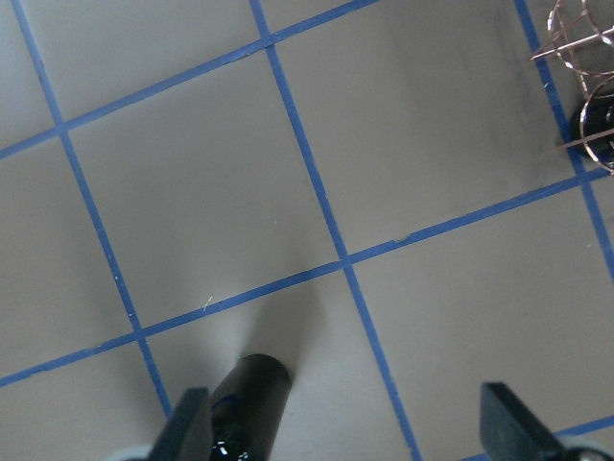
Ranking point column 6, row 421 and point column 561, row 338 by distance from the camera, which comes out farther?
Point column 6, row 421.
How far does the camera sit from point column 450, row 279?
44.7 cm.
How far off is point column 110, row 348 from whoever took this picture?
49.1 cm.
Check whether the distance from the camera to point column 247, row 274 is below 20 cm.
No.
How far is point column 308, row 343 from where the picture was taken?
46.7 cm.
